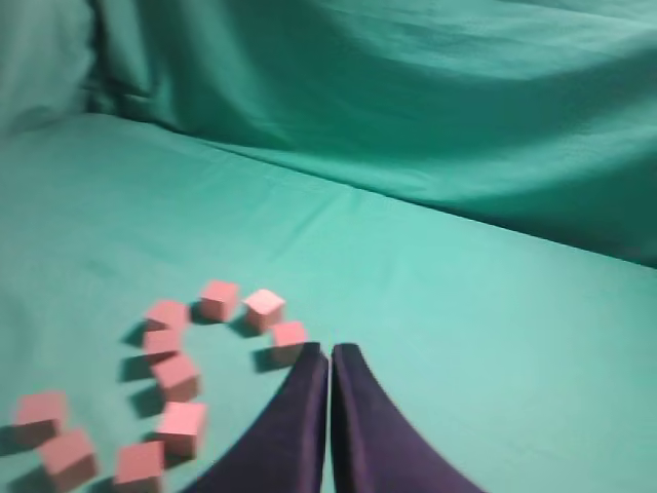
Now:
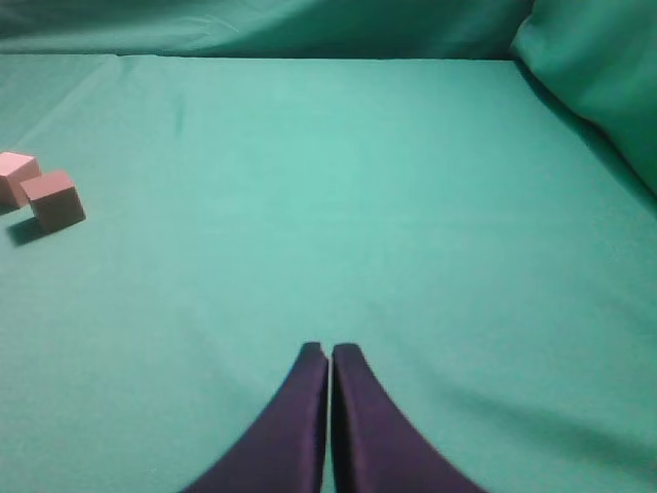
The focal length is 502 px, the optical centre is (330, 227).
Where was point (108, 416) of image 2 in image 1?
out of view
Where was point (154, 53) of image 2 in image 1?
[378, 191]
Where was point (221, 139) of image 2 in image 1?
[415, 311]
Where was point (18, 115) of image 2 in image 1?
[273, 237]
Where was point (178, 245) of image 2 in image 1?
hidden
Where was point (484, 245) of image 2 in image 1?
out of view
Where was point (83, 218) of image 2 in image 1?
hidden
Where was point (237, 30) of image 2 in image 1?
[452, 192]
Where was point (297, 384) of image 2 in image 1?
on the gripper
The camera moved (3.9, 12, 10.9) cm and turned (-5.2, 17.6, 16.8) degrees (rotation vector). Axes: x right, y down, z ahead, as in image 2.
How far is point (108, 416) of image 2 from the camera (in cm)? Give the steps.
Same point in image 1: out of view, so can't triangulate
Estimated depth ≈ 24.7 cm
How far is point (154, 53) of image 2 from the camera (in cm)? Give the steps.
Same point in image 1: (378, 191)
Lens distortion: small
With the camera's turn undone = (378, 191) rotated by (5.2, -17.6, -16.8) degrees = (204, 154)
Parallax in y = 154 − 53 = 101 px
Pixels from centre = 154 − 227 = -73 px
Depth = (focal length × move down − pixels from centre × move ahead) / parallax = (502 × 12 − (-73) × 10.9) / 101 = (6024 − (-795.7)) / 101 = 6819.7 / 101 = 67.5 cm
